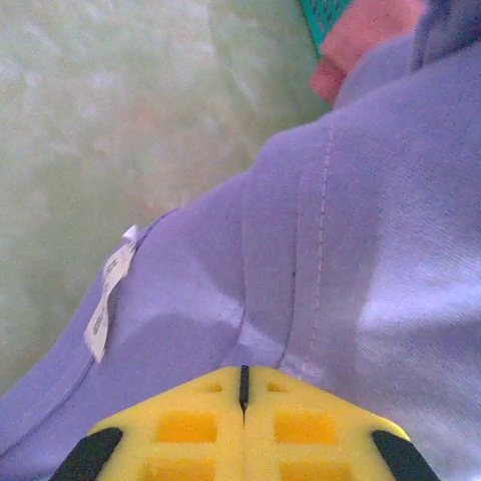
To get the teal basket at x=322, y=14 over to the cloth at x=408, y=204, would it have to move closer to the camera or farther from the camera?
closer
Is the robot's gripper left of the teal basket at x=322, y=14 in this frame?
yes
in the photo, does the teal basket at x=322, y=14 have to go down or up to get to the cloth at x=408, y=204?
down
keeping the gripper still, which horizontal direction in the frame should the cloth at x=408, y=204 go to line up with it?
left
